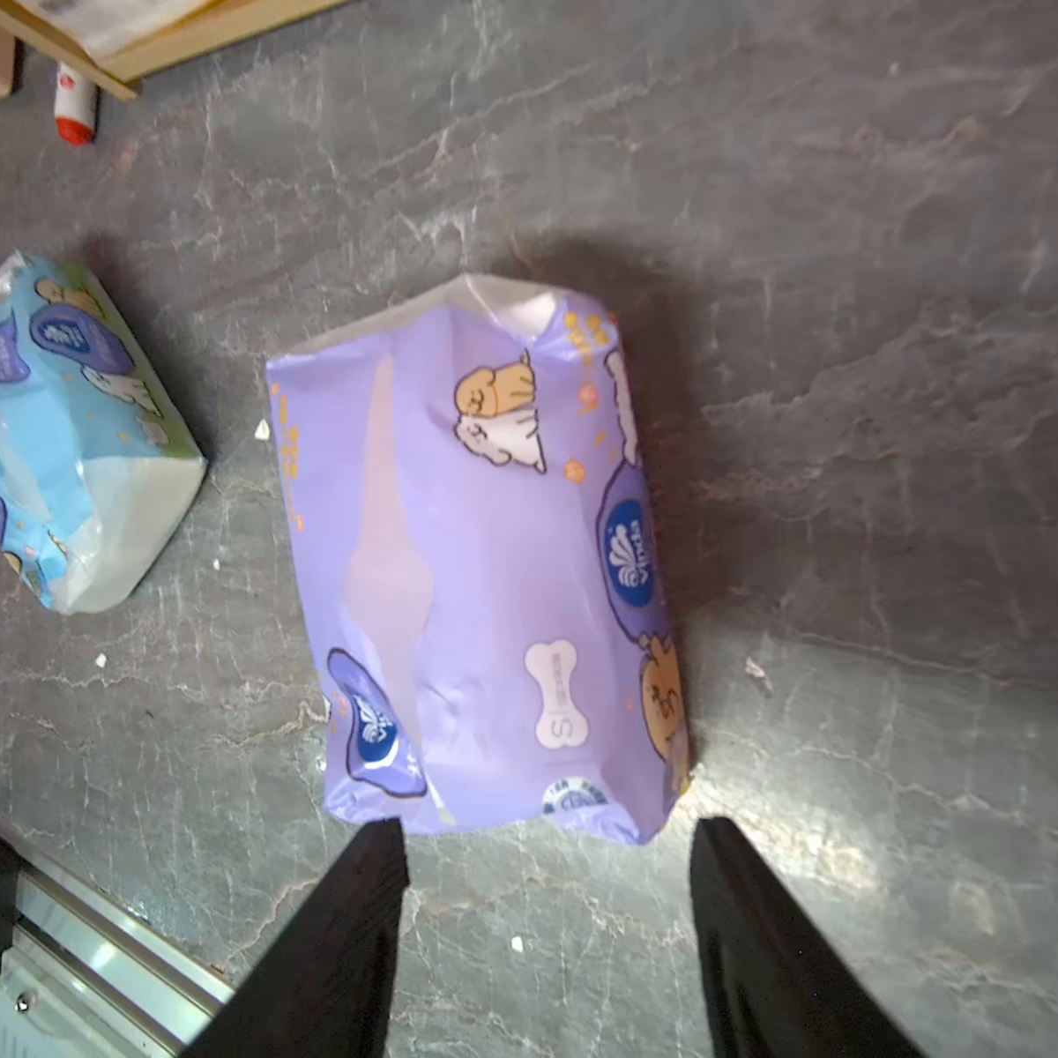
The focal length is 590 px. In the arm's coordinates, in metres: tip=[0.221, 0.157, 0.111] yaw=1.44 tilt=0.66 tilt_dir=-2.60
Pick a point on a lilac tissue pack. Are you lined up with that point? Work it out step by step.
Lilac tissue pack: at (451, 413)
Spot straight below the gripper: (625, 766)
Error right in the picture ~ -0.041 m
Error up in the picture ~ 0.077 m
Picture right, in the arm's axes = (cos(yaw), sin(yaw)) = (cos(1.44), sin(1.44)) = (0.130, 0.991)
Picture up, in the arm's axes = (-sin(yaw), cos(yaw)) = (-0.991, 0.130)
Move = error right * picture right + error up * picture up = -0.041 * (0.130, 0.991) + 0.077 * (-0.991, 0.130) = (-0.082, -0.031) m
Goal = tip + move = (0.221, 0.157) + (-0.082, -0.031) = (0.139, 0.126) m
Distance to move = sqrt((-0.082)**2 + (-0.031)**2) = 0.088 m
Lined up (within 0.02 m)? 0.088 >= 0.02, so no
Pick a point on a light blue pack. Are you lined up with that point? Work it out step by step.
Light blue pack: at (69, 450)
Spot straight below the gripper: (625, 766)
Error right in the picture ~ -0.238 m
Error up in the picture ~ 0.082 m
Picture right, in the arm's axes = (cos(yaw), sin(yaw)) = (cos(1.44), sin(1.44)) = (0.130, 0.991)
Picture up, in the arm's axes = (-sin(yaw), cos(yaw)) = (-0.991, 0.130)
Move = error right * picture right + error up * picture up = -0.238 * (0.130, 0.991) + 0.082 * (-0.991, 0.130) = (-0.112, -0.225) m
Goal = tip + move = (0.221, 0.157) + (-0.112, -0.225) = (0.109, -0.068) m
Distance to move = sqrt((-0.112)**2 + (-0.225)**2) = 0.251 m
Lined up (within 0.02 m)? 0.251 >= 0.02, so no
